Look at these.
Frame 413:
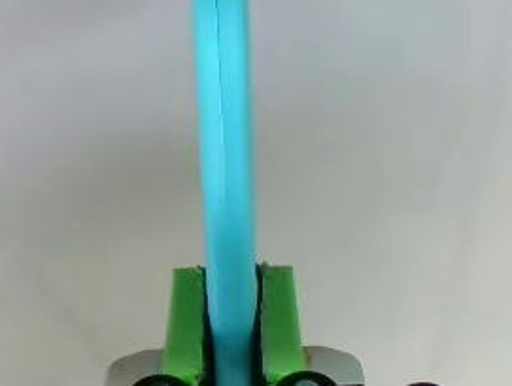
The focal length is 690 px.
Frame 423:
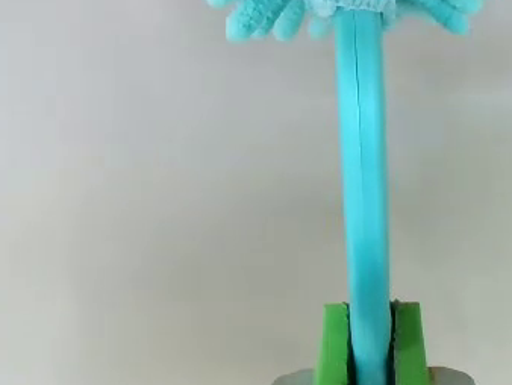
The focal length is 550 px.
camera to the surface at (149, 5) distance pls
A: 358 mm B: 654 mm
A

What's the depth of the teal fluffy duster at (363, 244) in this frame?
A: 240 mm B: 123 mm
B

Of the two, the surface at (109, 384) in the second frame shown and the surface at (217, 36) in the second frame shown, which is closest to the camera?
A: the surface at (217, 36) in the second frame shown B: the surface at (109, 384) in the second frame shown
A

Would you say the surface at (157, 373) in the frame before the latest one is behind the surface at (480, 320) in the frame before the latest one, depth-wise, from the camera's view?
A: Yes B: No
B

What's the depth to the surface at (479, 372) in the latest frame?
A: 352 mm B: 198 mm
A

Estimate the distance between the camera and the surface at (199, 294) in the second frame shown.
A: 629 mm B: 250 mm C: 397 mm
C

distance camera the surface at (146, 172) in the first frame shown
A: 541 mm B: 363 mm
B

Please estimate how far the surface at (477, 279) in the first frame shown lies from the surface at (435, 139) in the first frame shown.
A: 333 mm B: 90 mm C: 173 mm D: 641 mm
B

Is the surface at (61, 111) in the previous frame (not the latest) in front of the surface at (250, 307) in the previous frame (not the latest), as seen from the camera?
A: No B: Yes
A

